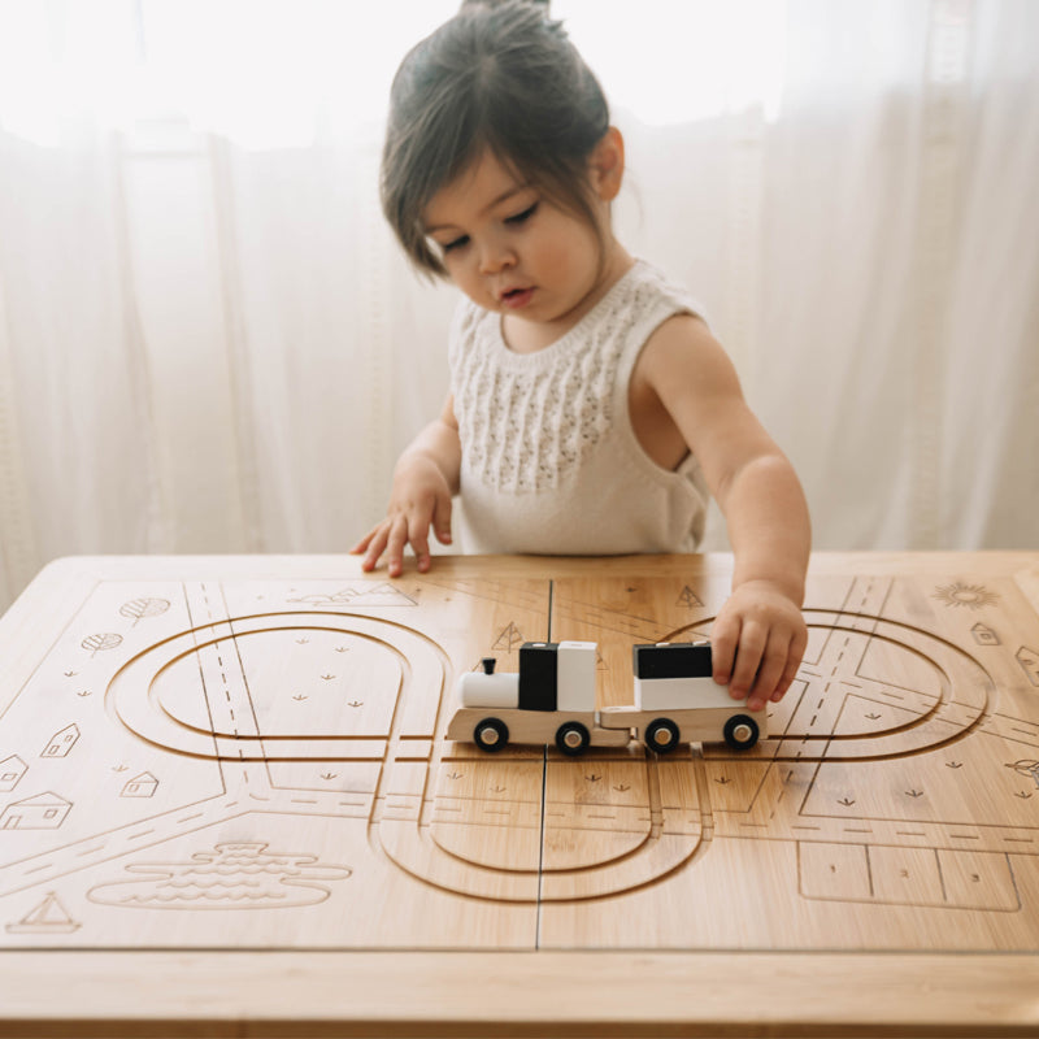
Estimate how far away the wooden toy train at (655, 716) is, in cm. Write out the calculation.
Edges: (452, 716), (767, 716)
Physical size ≈ 19.0 cm
Apparent size = 767 - 452 = 315 px
Focal length ≈ 1110 px
Distance from the camera = focal length × physical size / apparent size = 1110 × 19.0 / 315 = 67.0 cm
